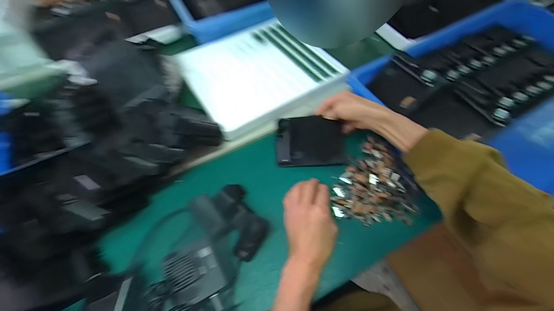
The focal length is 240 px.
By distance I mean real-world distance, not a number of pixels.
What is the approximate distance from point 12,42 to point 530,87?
1.156 metres

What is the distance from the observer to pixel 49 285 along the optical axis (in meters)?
0.313

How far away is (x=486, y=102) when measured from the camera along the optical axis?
1.428 feet

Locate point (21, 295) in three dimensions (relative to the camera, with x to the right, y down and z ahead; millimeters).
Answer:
(-311, 170, 288)

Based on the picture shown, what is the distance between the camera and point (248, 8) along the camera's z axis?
0.629 meters

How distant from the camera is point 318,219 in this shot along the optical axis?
34.3 centimetres

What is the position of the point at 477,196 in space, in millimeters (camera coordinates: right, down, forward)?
(254, 52, 301)

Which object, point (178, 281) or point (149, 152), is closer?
point (178, 281)

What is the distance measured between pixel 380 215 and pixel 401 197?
0.053 metres

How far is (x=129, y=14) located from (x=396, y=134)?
0.724m

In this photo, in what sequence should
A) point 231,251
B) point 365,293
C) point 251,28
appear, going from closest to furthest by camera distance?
point 231,251 → point 365,293 → point 251,28

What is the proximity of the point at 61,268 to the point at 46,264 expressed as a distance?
0.018m

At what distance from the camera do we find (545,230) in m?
0.238

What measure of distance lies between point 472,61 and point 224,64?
567 millimetres

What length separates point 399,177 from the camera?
42.3 centimetres

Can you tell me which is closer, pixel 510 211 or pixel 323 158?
pixel 510 211

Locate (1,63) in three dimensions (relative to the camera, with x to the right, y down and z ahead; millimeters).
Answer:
(-711, -237, 613)

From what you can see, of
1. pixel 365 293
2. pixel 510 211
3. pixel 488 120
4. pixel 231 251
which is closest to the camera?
pixel 510 211

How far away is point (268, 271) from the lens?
36.2 centimetres

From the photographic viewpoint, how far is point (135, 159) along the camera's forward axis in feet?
1.189

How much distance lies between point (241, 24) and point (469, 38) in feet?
1.841

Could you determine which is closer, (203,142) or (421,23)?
(203,142)

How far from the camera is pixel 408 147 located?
366 mm
